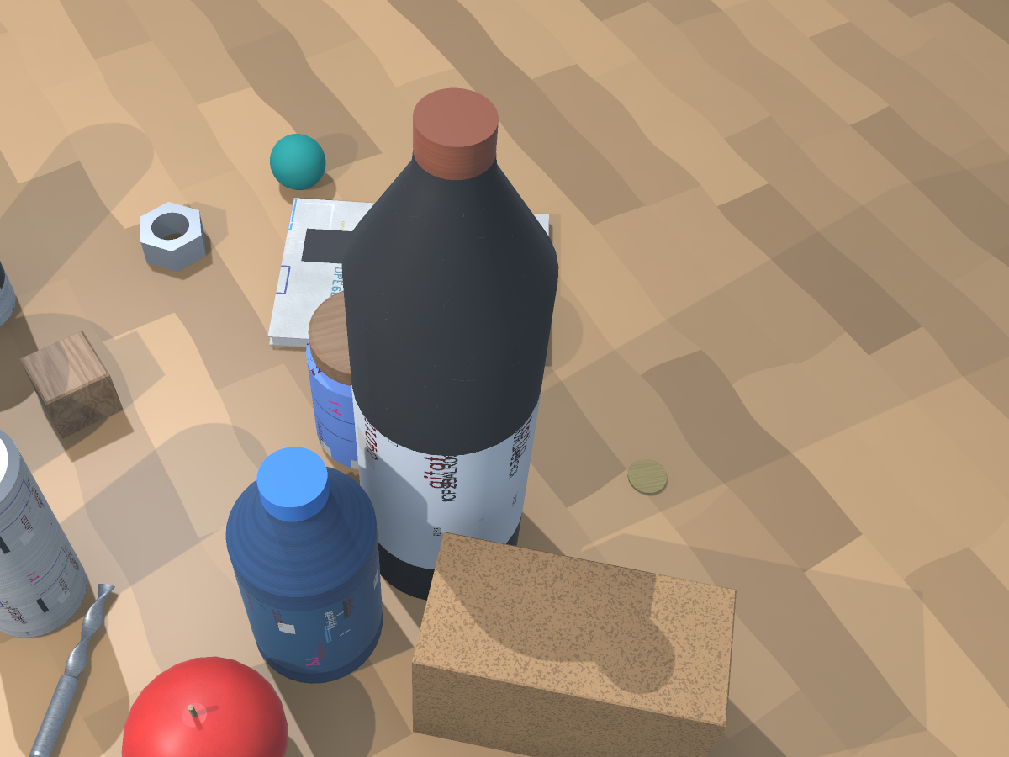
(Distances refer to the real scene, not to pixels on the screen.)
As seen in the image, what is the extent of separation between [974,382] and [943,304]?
0.211 ft

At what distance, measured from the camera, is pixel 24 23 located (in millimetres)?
880

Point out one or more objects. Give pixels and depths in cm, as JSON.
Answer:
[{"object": "ball", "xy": [298, 161], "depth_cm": 76.7}, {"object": "bottle", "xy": [308, 567], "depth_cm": 50.2}]

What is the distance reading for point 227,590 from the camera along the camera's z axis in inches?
24.47

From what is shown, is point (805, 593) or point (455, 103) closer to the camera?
point (455, 103)

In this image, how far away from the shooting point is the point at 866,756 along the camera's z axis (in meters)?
0.590

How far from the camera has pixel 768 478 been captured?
0.684 meters

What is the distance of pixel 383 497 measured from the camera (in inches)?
21.68

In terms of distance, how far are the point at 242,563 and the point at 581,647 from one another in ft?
0.515

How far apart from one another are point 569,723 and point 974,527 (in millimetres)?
296

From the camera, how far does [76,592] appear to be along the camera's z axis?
59.7cm

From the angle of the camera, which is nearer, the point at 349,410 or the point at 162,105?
the point at 349,410

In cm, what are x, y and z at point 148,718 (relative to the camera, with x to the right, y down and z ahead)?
(-16.1, 15.4, 51.4)

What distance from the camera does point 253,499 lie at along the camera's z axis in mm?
510

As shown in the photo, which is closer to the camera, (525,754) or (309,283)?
(525,754)

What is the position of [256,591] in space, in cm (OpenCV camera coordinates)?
(-11.2, 9.6, 51.2)

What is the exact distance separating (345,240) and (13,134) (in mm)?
263

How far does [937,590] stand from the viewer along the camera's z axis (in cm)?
64.8
